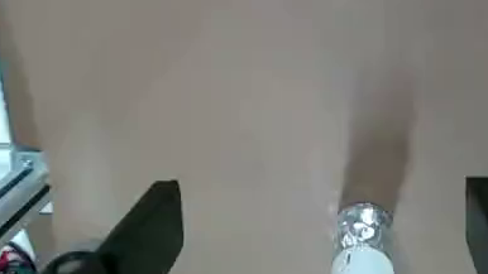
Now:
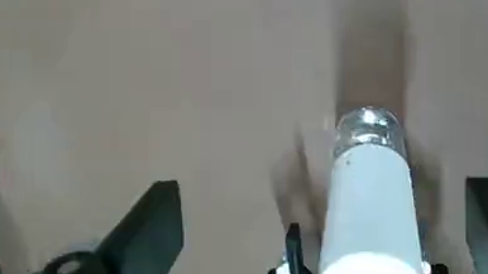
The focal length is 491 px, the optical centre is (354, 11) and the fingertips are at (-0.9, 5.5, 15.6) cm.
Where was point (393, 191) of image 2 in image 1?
out of view
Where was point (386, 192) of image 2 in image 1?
out of view
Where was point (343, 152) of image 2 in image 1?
[343, 249]
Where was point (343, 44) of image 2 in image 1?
[352, 135]
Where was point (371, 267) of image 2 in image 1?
out of view
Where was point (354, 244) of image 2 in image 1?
out of view
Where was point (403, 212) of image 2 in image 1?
out of view
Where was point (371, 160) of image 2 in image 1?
[365, 265]
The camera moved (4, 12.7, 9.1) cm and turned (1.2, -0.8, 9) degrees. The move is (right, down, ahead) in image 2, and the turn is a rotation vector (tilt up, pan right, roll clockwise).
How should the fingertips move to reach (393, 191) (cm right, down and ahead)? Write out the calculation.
In image 1: out of view, so can't triangulate
Depth ≈ 30.4 cm
Right of the camera = (x - centre x) · depth / focal length = (393 - 354) · 30.4 / 491 = 2.4 cm
Down from the camera = (y - centre y) · depth / focal length = (191 - 11) · 30.4 / 491 = 11.1 cm
From the fingertips = (right, down, depth) - fingertips = (2.4, 11.1, 30.4) - (-0.9, 5.5, 15.6) = (3.3, 5.6, 14.8) cm
Between the fingers? no
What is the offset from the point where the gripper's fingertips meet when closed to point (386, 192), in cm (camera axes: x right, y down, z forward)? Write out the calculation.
In image 1: out of view, so can't triangulate
Depth ≈ 30.0 cm
Right of the camera = (x - centre x) · depth / focal length = (386 - 354) · 30.0 / 491 = 2.0 cm
Down from the camera = (y - centre y) · depth / focal length = (192 - 11) · 30.0 / 491 = 11.1 cm
From the fingertips = (right, down, depth) - fingertips = (2.0, 11.1, 30.0) - (-0.9, 5.5, 15.6) = (2.9, 5.6, 14.4) cm
Between the fingers? no
